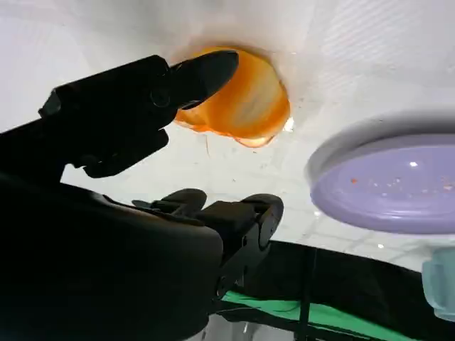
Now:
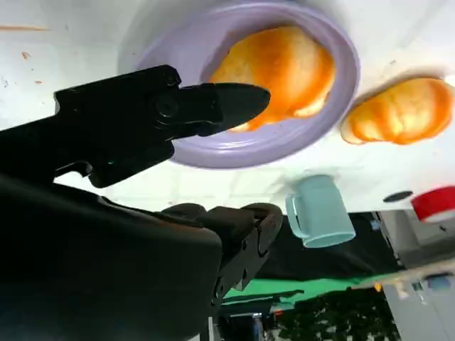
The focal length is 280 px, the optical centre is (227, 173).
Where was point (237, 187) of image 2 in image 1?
[370, 238]
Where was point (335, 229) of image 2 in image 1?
out of view
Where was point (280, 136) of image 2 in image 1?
[437, 214]
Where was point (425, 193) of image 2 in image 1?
out of view
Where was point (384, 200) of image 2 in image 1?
out of view
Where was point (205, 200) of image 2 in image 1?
[335, 240]
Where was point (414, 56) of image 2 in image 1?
out of view
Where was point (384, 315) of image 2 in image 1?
out of view
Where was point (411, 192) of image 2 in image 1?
out of view
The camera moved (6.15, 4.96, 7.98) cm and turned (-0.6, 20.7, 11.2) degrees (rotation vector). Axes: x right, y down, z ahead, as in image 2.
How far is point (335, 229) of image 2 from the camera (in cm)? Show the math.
Match in image 1: out of view, so can't triangulate
Estimated depth ≈ 40.4 cm
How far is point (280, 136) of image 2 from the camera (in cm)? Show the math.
Match in image 1: (437, 214)
Lens distortion: small
Without the rotation = (437, 214) rotated by (0.6, -20.7, -11.2) degrees = (311, 179)
Parallax in y = 179 − 136 = 43 px
Pixels from centre = 179 − 173 = 6 px
Depth = (focal length × move down − pixels from centre × move ahead) / parallax = (280 × 4.96 − 6 × 7.98) / 43 = (1388.8 − 47.88) / 43 = 1340.92 / 43 = 31.2 cm
